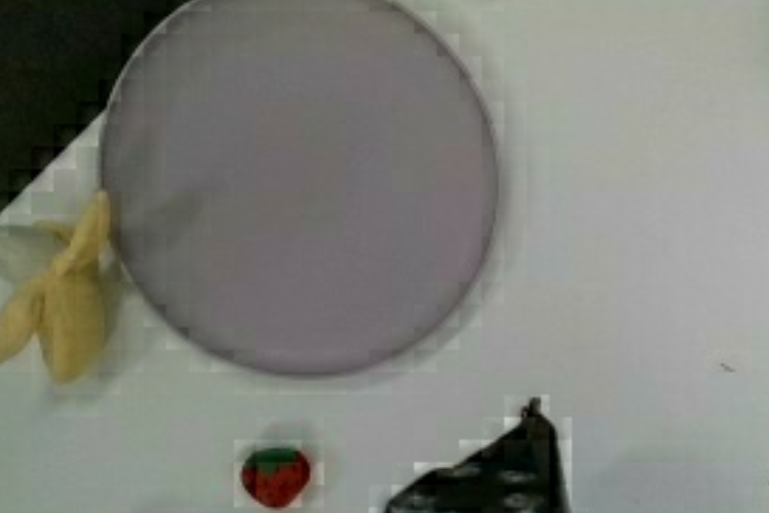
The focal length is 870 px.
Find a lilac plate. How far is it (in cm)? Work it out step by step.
Location: (299, 176)
Edge pixels: (102, 174), (497, 174)
Span in pixels = 497 − 102 = 395 px
Real span ≈ 23.8 cm
Depth = focal length × real span / span in pixels = 870 × 23.8 / 395 = 52.4 cm
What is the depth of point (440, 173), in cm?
54.2
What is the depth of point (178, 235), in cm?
53.6
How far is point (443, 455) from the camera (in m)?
0.545
